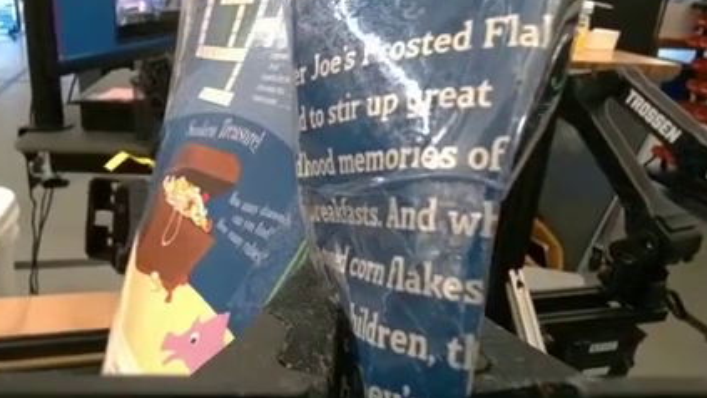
What's the as-the-crow-flies distance from point (513, 10) to point (316, 340)?
[a] 6.7 centimeters
[b] 3.0 centimeters
[c] 4.5 centimeters
[d] 9.9 centimeters
=> [c]
what depth is point (375, 256) at
[a] 13.1 centimeters
[b] 7.1 centimeters
[c] 3.9 centimeters
=> [b]
Check: point (328, 204) nearer than 16 centimeters to camera?
[a] No
[b] Yes
=> [b]
Guess how far point (540, 166) is from the lens.
[a] 64.2 centimeters
[b] 41.0 centimeters
=> [a]
Estimate how far point (694, 20) lies from point (375, 256) in the physical scene.
[a] 403.4 centimeters
[b] 879.6 centimeters
[c] 1918.0 centimeters
[d] 185.0 centimeters
=> [a]
farther from camera: point (316, 117) or point (694, 20)?
[a] point (694, 20)
[b] point (316, 117)
=> [a]
